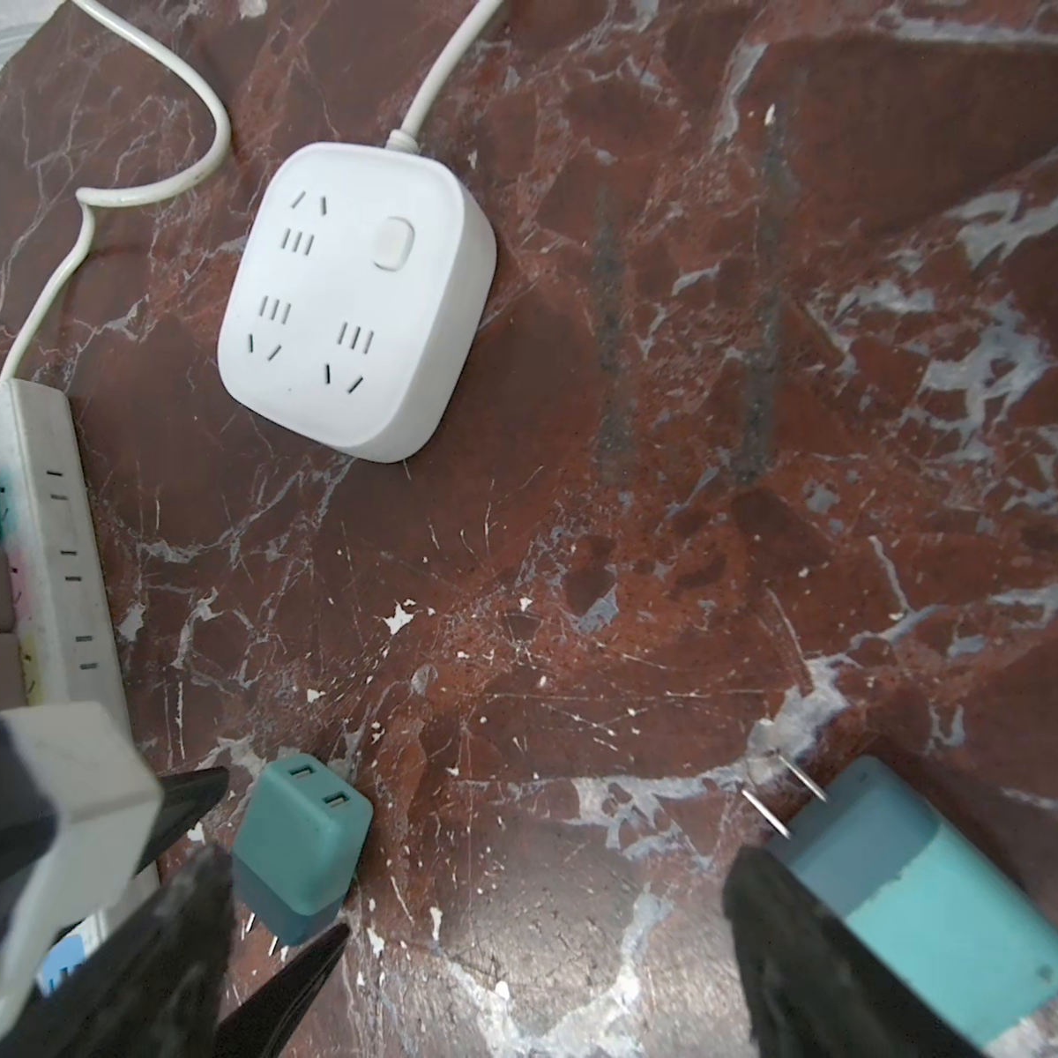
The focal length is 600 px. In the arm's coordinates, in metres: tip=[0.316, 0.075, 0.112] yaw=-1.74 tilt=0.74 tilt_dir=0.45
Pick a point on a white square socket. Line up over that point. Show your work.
White square socket: pixel (368, 258)
Going straight down, the gripper lands at: (623, 741)
Gap right in the image ≈ -0.075 m
Gap up in the image ≈ 0.153 m
Image right, in the arm's axes = (cos(yaw), sin(yaw)) = (cos(-1.74), sin(-1.74)) = (-0.168, -0.986)
Image up, in the arm's axes = (-sin(yaw), cos(yaw)) = (0.986, -0.168)
Move = gap right · image right + gap up · image up = -0.075 · (-0.168, -0.986) + 0.153 · (0.986, -0.168) = (0.163, 0.048) m
Goal = tip + move = (0.316, 0.075) + (0.163, 0.048) = (0.479, 0.123) m
Distance to move = √(0.163² + 0.048²) = 0.170 m
Lined up already (within 0.02 m)? 0.170 ≥ 0.02, so no
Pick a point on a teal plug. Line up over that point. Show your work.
Teal plug: pixel (297, 846)
Going straight down, the gripper lands at: (623, 741)
Gap right in the image ≈ -0.107 m
Gap up in the image ≈ -0.037 m
Image right, in the arm's axes = (cos(yaw), sin(yaw)) = (cos(-1.74), sin(-1.74)) = (-0.168, -0.986)
Image up, in the arm's axes = (-sin(yaw), cos(yaw)) = (0.986, -0.168)
Move = gap right · image right + gap up · image up = -0.107 · (-0.168, -0.986) + (-0.037) · (0.986, -0.168) = (-0.019, 0.112) m
Goal = tip + move = (0.316, 0.075) + (-0.019, 0.112) = (0.297, 0.187) m
Distance to move = √((-0.019)² + 0.112²) = 0.114 m
Lined up already (within 0.02 m)? 0.114 ≥ 0.02, so no
